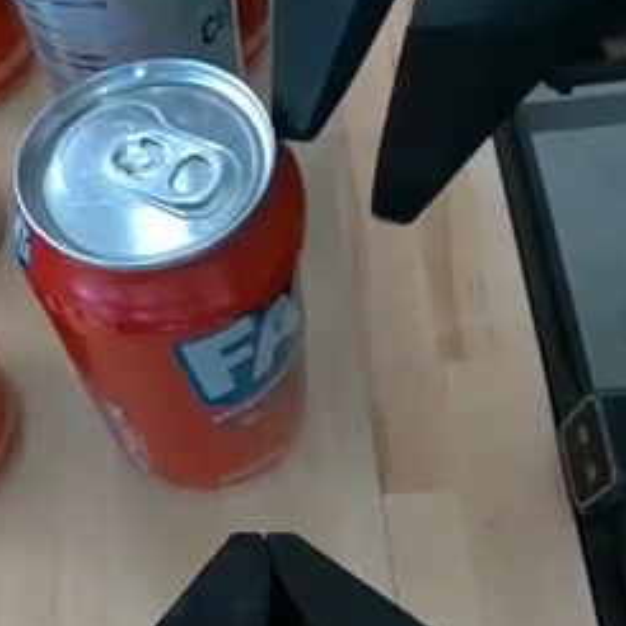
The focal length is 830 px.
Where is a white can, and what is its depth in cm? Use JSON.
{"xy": [113, 13], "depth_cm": 19.5}
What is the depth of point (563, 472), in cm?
40.3
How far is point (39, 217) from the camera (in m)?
0.165
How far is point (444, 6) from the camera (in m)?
0.207
